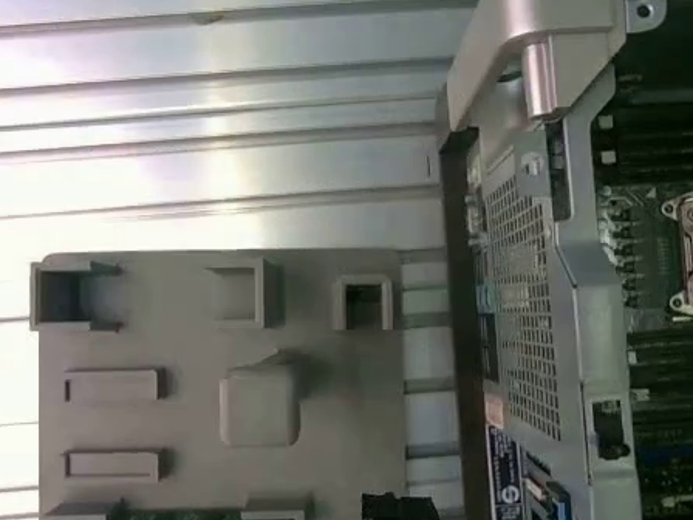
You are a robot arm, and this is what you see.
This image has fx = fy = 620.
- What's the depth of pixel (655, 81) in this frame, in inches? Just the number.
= 13.4
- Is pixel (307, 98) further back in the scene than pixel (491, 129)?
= yes
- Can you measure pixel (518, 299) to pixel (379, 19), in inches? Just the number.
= 8.3
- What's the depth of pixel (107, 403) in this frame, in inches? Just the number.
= 14.1
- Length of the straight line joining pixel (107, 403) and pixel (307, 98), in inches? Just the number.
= 8.7
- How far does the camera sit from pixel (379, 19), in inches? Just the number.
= 15.4
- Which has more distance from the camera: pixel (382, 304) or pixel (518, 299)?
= pixel (382, 304)
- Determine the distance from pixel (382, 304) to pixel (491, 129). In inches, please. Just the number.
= 4.5
